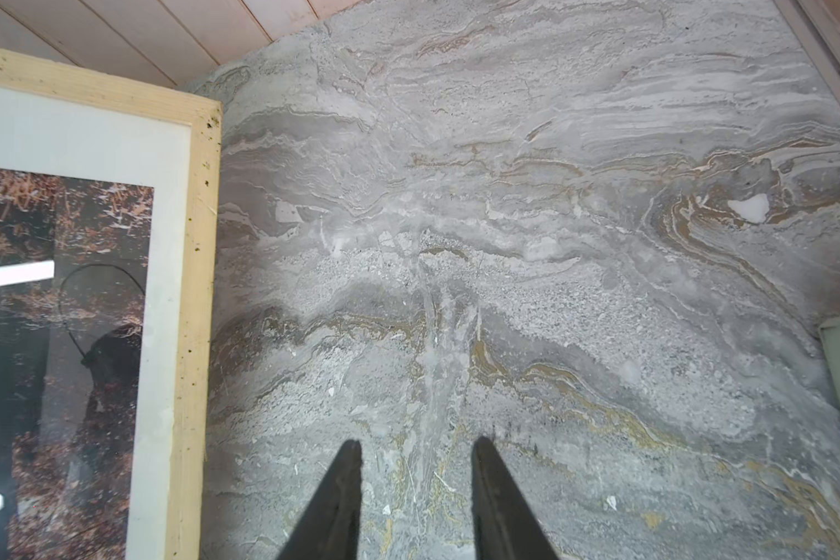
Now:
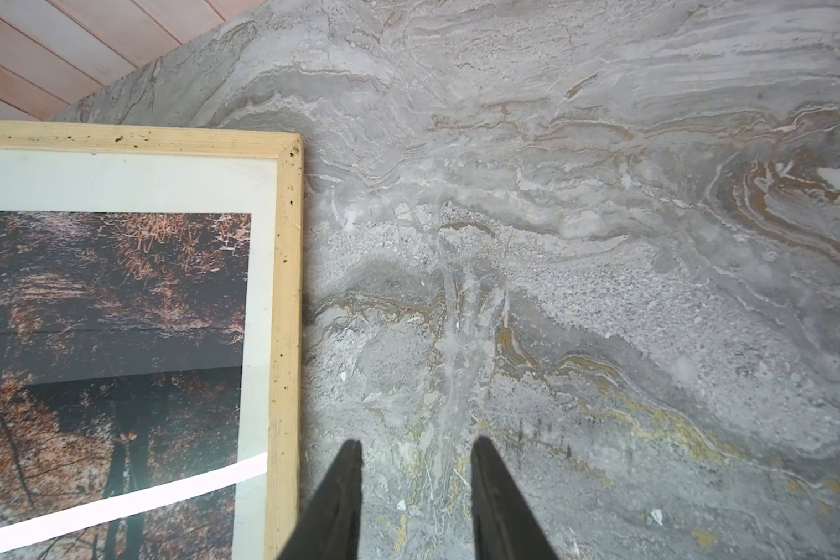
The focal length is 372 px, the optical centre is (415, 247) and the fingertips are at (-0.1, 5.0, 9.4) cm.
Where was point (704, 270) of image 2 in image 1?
[643, 286]
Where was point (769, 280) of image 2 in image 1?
[694, 293]
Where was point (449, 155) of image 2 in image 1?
[427, 188]
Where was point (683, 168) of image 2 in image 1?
[623, 200]
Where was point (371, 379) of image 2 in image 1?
[358, 393]
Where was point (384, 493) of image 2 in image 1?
[371, 500]
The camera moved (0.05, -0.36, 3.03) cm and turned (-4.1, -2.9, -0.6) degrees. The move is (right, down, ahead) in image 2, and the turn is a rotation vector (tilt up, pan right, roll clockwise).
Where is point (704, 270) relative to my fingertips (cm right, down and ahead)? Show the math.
Match in image 1: (643, 286)
Lens distortion: small
With the camera's turn undone = (643, 286) rotated by (4.1, 2.9, 0.6) degrees = (668, 263)
Parallax in x = 668 - 704 = -36 px
Pixels from centre = 668 - 415 = 253 px
Depth = (focal length × move right - pixels from centre × move ahead) / parallax = (372 × 0.05 - 253 × 3.03) / (-36) = (18.6 - 766.59) / (-36) = -747.99 / (-36) = 20.8 cm
Right of the camera ≈ 16.3 cm
Down from the camera ≈ 1.2 cm
From the fingertips = (right, down, depth) - fingertips = (16.3, 1.2, 20.8) - (-0.1, 5.0, 9.4) = (16.4, -3.8, 11.4) cm
Would closing now pinch that exact spot? no
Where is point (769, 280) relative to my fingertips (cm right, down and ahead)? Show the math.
Match in image 1: (694, 293)
Lens distortion: small
With the camera's turn undone = (694, 293) rotated by (4.1, 2.9, 0.6) degrees = (722, 271)
Parallax in x = 722 - 769 = -47 px
Pixels from centre = 722 - 415 = 307 px
Depth = (focal length × move right - pixels from centre × move ahead) / parallax = (372 × 0.05 - 307 × 3.03) / (-47) = (18.6 - 930.21) / (-47) = -911.61 / (-47) = 19.4 cm
Right of the camera ≈ 18.6 cm
Down from the camera ≈ 1.6 cm
From the fingertips = (right, down, depth) - fingertips = (18.6, 1.6, 19.4) - (-0.1, 5.0, 9.4) = (18.7, -3.4, 10.0) cm
Would closing now pinch that exact spot? no
